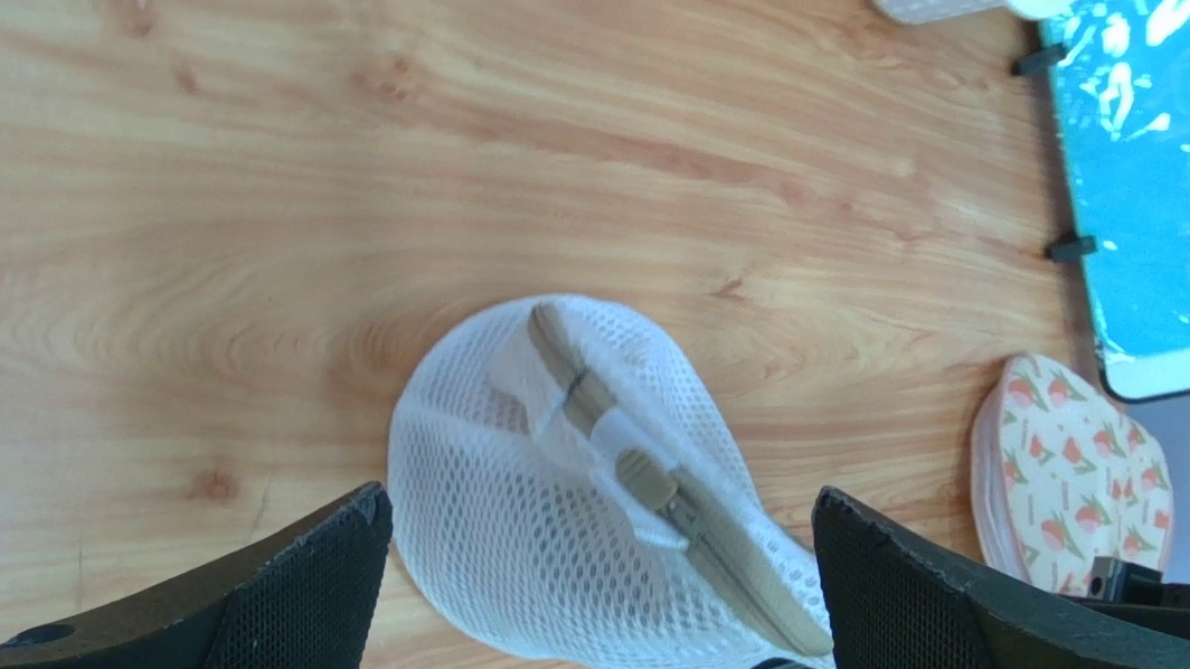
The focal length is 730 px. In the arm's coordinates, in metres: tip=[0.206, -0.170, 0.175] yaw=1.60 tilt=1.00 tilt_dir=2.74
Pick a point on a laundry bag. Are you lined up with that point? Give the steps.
Laundry bag: pixel (596, 549)
Where the gripper would land if lowered vertically: (389, 456)
Gap right in the image ≈ 0.025 m
Gap up in the image ≈ -0.019 m
Image right, in the arm's axes = (cos(yaw), sin(yaw)) = (cos(1.60), sin(1.60)) = (-0.029, 1.000)
Image up, in the arm's axes = (-sin(yaw), cos(yaw)) = (-1.000, -0.029)
Move = gap right * image right + gap up * image up = 0.025 * (-0.029, 1.000) + (-0.019) * (-1.000, -0.029) = (0.018, 0.026) m
Target = tip + move = (0.206, -0.170) + (0.018, 0.026) = (0.224, -0.144) m
Length of the move = sqrt(0.018^2 + 0.026^2) = 0.032 m
Lined up (within 0.02 m)? 0.032 >= 0.02, so no
